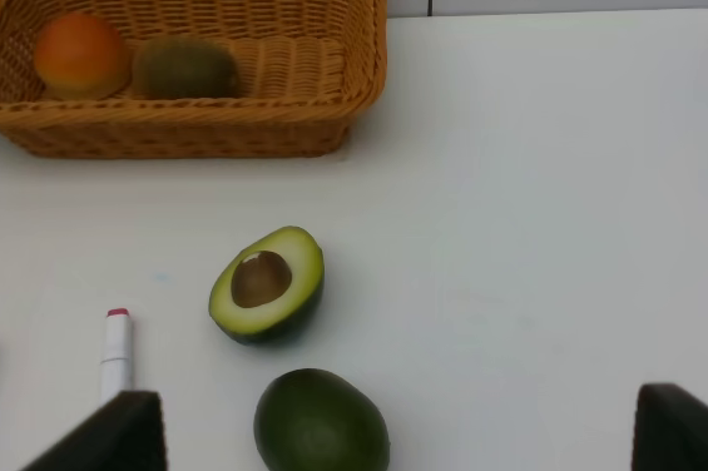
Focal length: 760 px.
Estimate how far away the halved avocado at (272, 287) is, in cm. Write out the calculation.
Actual size ≈ 7.5 cm
Edges: (226, 334), (316, 244)
Apparent size = √((316 - 226)² + (334 - 244)²) = 127 px
Depth = focal length × actual size / apparent size = 760 × 7.5 / 127 = 44.9 cm
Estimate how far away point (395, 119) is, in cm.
58.9
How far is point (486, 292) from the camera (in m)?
0.481
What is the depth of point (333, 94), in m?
0.606
